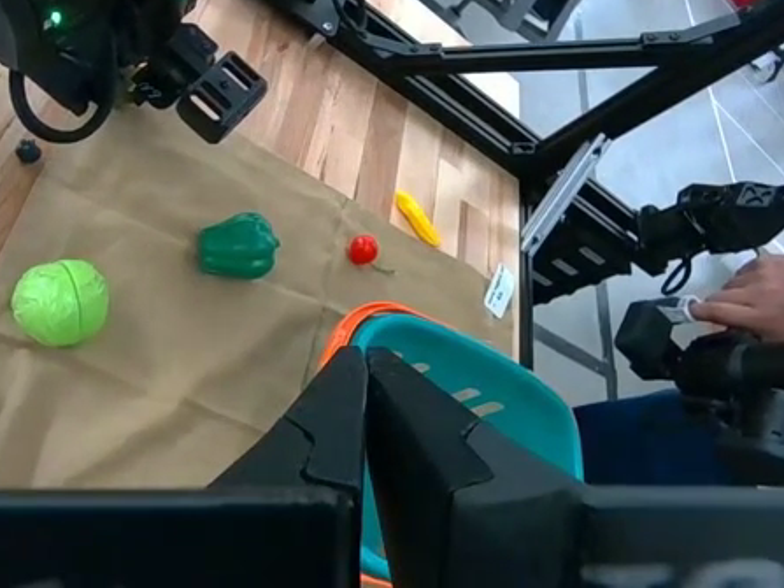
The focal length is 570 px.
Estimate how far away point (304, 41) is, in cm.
57.3
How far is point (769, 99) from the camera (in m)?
4.905
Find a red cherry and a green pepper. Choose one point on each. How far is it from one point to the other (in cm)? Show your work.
Red cherry: pixel (362, 246), depth: about 48.7 cm
Green pepper: pixel (237, 244), depth: about 39.3 cm
Difference across the image: about 9.3 cm
Depth difference = 48.7 - 39.3 = 9.4 cm
Distance = sqrt(difference across the image^2 + depth difference^2) = sqrt(9.3^2 + 9.4^2) = 13.2 cm
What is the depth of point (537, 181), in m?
0.691
